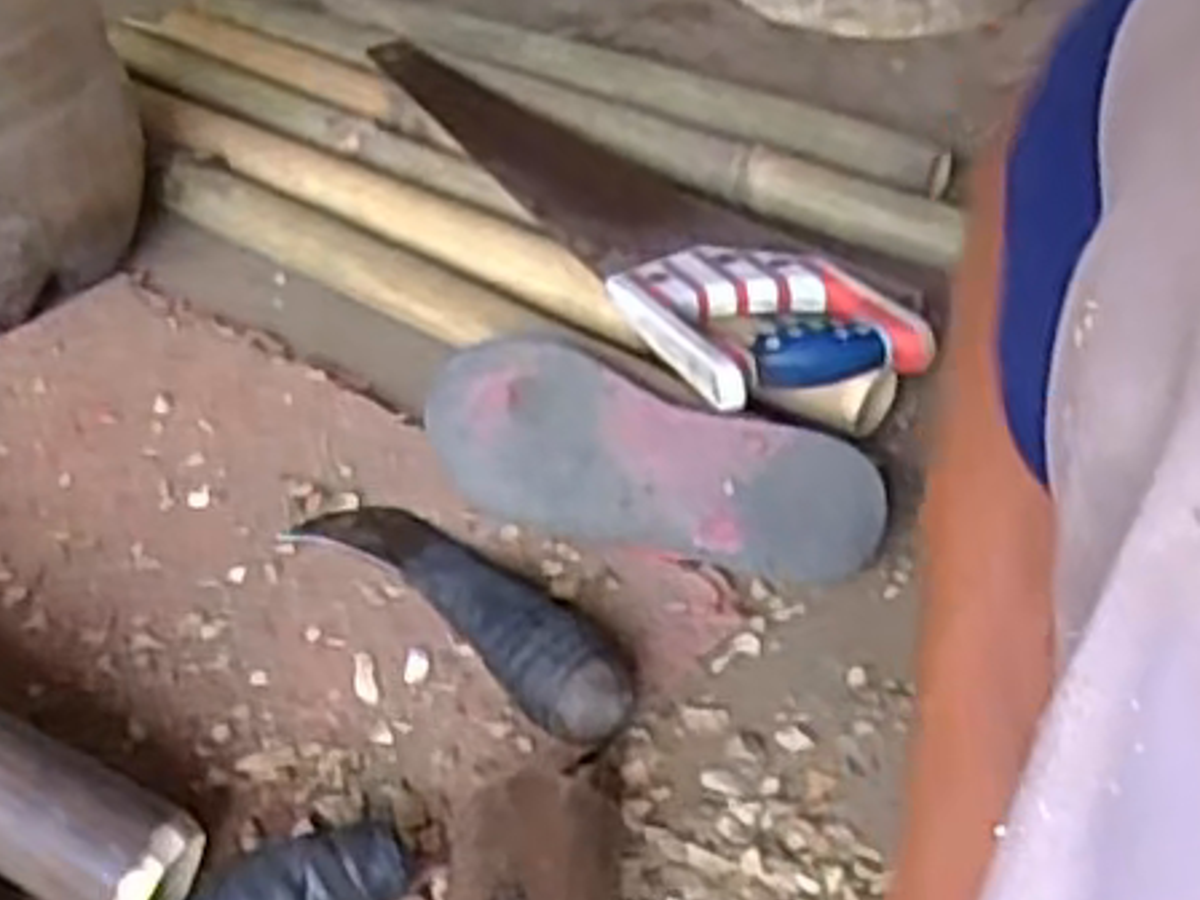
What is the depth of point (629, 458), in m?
0.77
